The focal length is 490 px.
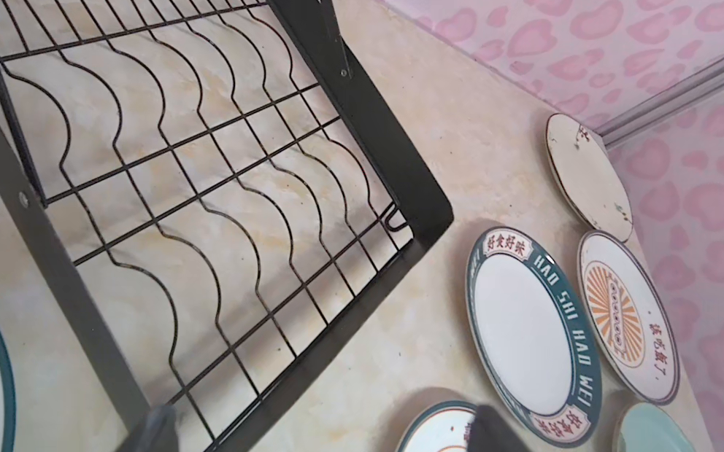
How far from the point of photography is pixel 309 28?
42.8 cm

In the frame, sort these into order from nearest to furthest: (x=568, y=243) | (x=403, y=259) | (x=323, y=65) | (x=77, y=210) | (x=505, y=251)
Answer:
(x=77, y=210), (x=403, y=259), (x=323, y=65), (x=505, y=251), (x=568, y=243)

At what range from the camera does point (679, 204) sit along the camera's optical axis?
858 millimetres

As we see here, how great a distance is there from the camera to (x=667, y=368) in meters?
0.69

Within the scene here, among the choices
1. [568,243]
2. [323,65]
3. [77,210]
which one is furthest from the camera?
[568,243]

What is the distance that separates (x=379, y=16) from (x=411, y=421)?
1.423 ft

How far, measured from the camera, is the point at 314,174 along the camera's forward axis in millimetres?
406

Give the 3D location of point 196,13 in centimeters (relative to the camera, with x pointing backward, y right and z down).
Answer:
(-37.8, -13.8, -16.6)

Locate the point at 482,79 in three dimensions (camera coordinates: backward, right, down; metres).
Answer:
(-0.711, 0.173, -0.202)

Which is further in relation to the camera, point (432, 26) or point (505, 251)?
point (432, 26)

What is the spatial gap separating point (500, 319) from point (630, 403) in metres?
0.22

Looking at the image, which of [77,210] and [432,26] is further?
[432,26]

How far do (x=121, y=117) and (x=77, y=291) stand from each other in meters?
0.12

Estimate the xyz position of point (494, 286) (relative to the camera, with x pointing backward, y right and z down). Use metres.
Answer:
(-0.545, 0.137, 0.055)

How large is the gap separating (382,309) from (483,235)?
15.7cm

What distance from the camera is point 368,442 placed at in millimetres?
381

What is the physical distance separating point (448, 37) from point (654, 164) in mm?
445

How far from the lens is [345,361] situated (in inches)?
15.38

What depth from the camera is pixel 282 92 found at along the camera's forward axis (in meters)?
0.41

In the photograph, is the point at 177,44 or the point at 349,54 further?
the point at 349,54

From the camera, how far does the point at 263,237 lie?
35.1 centimetres

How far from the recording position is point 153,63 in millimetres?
333

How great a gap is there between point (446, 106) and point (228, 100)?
33.5cm
